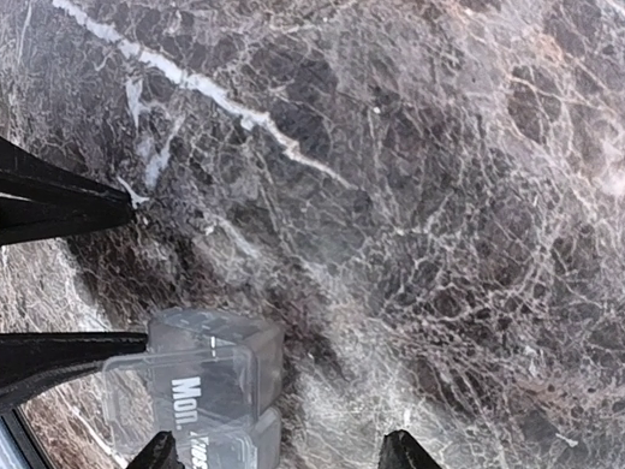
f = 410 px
* **the strip at 222,403 range from camera:** 4 inches
* **the spot at 513,82 observed depth:** 4 inches
* **depth to the spot at 37,310:** 7 inches
* **the spot at 37,285 depth:** 7 inches
* **lens-to-spot at 267,393 distance:** 4 inches
* **the spot at 341,39 distance from lens:** 4 inches
* **straight-line distance the spot at 341,39 to the spot at 267,393:** 4 inches
